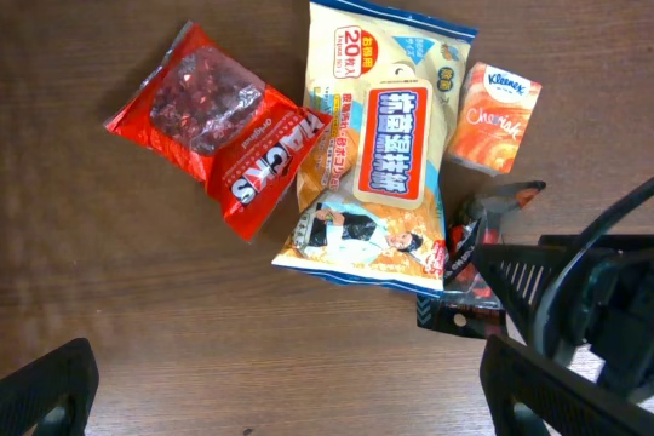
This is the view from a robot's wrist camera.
- axial distance tip to the red snack bag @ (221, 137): 0.232 m
- Tool tip up/down in camera frame to the orange tissue pack @ (494, 114): Up
- lateral correction for the orange tissue pack @ (494, 114): Right
- fingertips → the yellow wipes pack @ (380, 153): 0.224 m
- the red snack bag horizontal side vs hand: Left
- the orange tissue pack @ (494, 114) depth along approach from the jaw tips: 0.234 m
